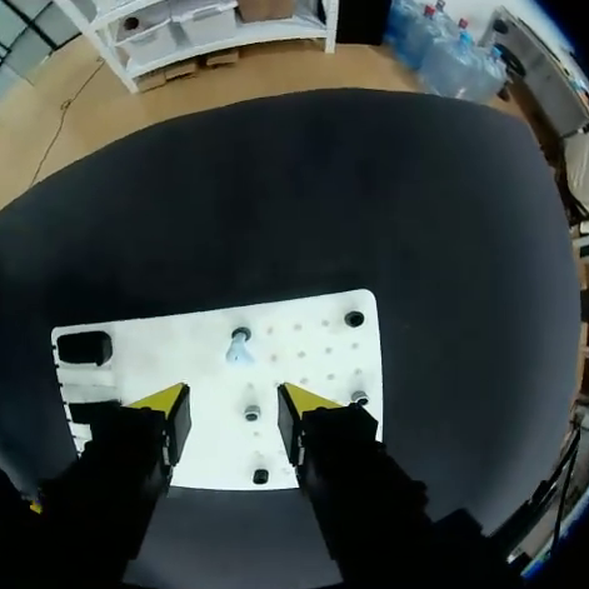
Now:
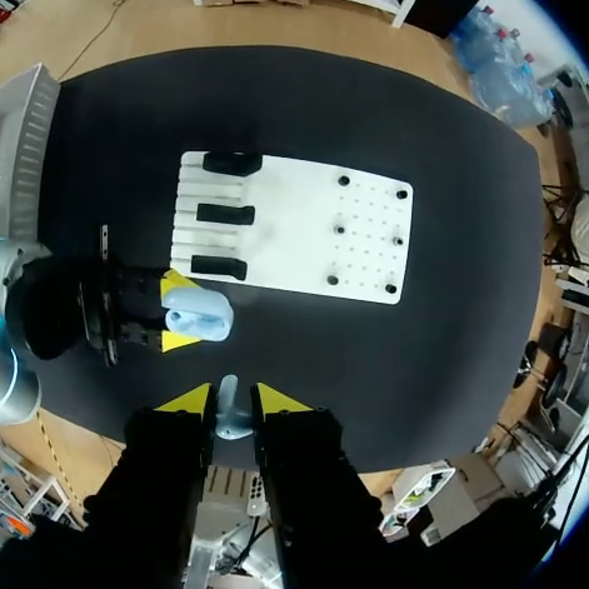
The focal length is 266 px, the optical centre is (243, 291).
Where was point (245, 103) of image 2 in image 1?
[99, 242]
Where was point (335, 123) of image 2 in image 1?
[217, 229]
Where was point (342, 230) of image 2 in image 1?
[256, 414]
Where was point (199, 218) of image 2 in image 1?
[74, 419]
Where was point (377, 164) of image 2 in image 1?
[302, 274]
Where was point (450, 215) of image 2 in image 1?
[449, 305]
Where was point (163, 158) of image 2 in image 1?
[42, 335]
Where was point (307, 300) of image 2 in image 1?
[238, 493]
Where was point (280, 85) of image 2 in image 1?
[135, 197]
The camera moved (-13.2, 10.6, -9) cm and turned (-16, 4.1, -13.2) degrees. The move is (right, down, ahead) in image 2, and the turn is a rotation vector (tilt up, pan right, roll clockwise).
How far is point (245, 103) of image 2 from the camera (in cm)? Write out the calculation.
Same point in image 1: (99, 242)
Lens distortion: too large to triangulate
Depth ≈ 27.6 cm
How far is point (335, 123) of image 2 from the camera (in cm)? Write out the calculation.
Same point in image 1: (217, 229)
Lens distortion: too large to triangulate
Depth ≈ 27.0 cm
